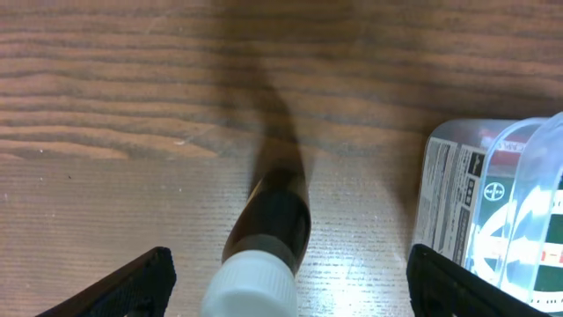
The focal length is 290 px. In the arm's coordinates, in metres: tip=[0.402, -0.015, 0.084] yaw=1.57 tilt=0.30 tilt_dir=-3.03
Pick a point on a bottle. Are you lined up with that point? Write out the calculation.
Bottle: pixel (277, 216)
Spot straight below the gripper: (280, 260)
Error right in the image ~ -0.002 m
Error up in the image ~ 0.005 m
Image right, in the arm's axes = (cos(yaw), sin(yaw)) = (cos(1.57), sin(1.57)) = (0.001, 1.000)
Image up, in the arm's axes = (-sin(yaw), cos(yaw)) = (-1.000, 0.001)
Move = error right * image right + error up * image up = -0.002 * (0.001, 1.000) + 0.005 * (-1.000, 0.001) = (-0.005, -0.002) m
Target = tip + move = (0.402, -0.015) + (-0.005, -0.002) = (0.397, -0.017) m
Distance to move = sqrt((-0.005)**2 + (-0.002)**2) = 0.005 m
Lined up (within 0.02 m)? 0.005 < 0.02, so yes
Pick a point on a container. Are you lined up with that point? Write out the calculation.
Container: pixel (457, 151)
Spot straight below the gripper: (280, 260)
Error right in the image ~ 0.085 m
Error up in the image ~ 0.031 m
Image right, in the arm's axes = (cos(yaw), sin(yaw)) = (cos(1.57), sin(1.57)) = (0.001, 1.000)
Image up, in the arm's axes = (-sin(yaw), cos(yaw)) = (-1.000, 0.001)
Move = error right * image right + error up * image up = 0.085 * (0.001, 1.000) + 0.031 * (-1.000, 0.001) = (-0.031, 0.085) m
Target = tip + move = (0.402, -0.015) + (-0.031, 0.085) = (0.371, 0.070) m
Distance to move = sqrt((-0.031)**2 + 0.085**2) = 0.090 m
Lined up (within 0.02 m)? 0.090 >= 0.02, so no
